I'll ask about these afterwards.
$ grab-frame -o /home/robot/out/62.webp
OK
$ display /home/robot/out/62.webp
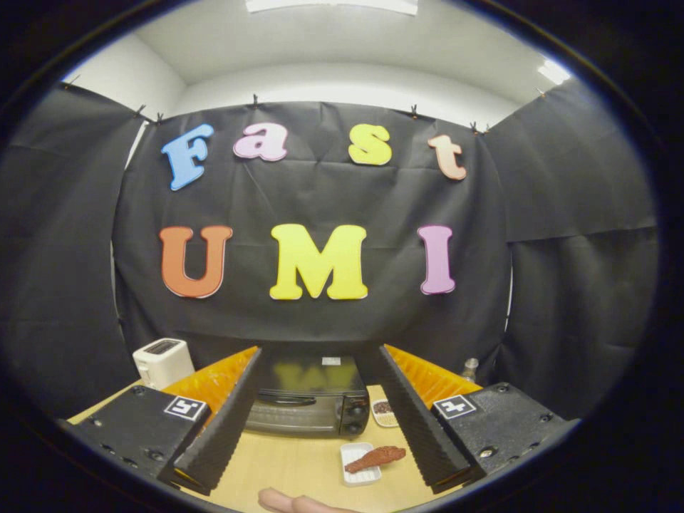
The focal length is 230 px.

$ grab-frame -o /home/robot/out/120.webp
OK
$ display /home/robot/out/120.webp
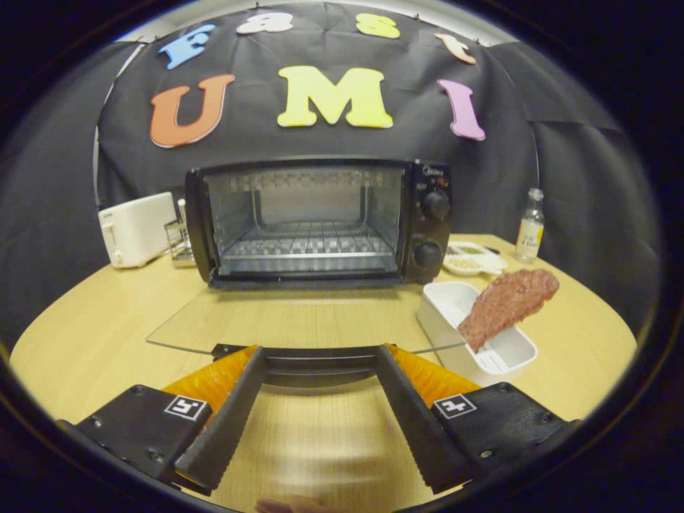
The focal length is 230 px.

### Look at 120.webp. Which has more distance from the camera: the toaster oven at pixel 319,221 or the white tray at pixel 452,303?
The toaster oven.

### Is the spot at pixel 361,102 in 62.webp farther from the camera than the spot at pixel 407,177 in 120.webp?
Yes.

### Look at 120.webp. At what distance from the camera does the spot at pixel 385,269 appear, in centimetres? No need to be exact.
About 30 cm.

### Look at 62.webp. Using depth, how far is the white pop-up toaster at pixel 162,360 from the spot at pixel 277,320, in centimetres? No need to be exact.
About 42 cm.

